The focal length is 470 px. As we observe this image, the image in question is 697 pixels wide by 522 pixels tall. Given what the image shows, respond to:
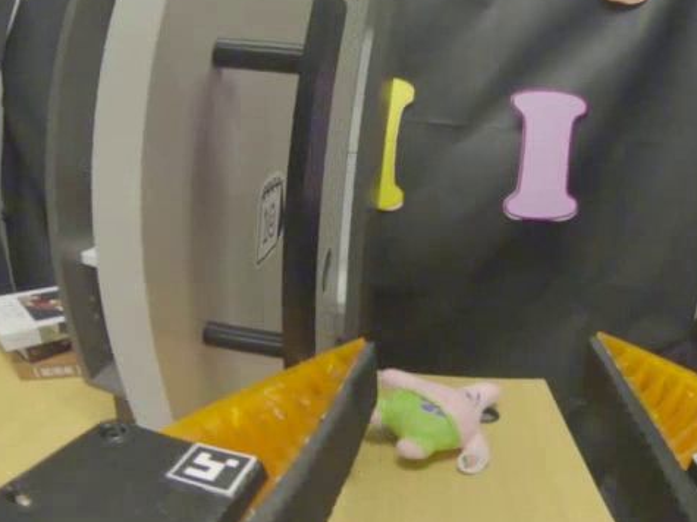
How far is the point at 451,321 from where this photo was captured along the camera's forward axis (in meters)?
1.08

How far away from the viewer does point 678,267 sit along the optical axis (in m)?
0.89

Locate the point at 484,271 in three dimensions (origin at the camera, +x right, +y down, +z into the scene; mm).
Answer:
(298, 33, 1022)

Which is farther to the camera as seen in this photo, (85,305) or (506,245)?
(506,245)

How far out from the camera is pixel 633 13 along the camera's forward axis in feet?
2.44

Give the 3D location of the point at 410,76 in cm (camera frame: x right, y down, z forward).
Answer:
(11.6, -42.7, 88.9)

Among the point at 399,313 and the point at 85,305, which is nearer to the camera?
the point at 85,305

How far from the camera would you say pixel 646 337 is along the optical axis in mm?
970

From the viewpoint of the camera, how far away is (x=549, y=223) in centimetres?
95.6

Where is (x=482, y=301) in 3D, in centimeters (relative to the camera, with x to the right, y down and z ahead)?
(29.7, 11.2, 105.0)

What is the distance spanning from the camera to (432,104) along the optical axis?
0.91 meters

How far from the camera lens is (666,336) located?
0.95 m

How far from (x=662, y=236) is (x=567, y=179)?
277mm

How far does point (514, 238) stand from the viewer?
983 millimetres

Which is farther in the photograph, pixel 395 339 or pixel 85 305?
pixel 395 339

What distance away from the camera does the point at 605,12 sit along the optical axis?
2.506 ft

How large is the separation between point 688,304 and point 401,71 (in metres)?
0.91

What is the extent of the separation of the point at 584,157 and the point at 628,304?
417 millimetres

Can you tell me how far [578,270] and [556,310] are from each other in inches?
4.77

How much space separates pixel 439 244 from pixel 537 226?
0.22 m

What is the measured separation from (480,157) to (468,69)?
21.7 centimetres
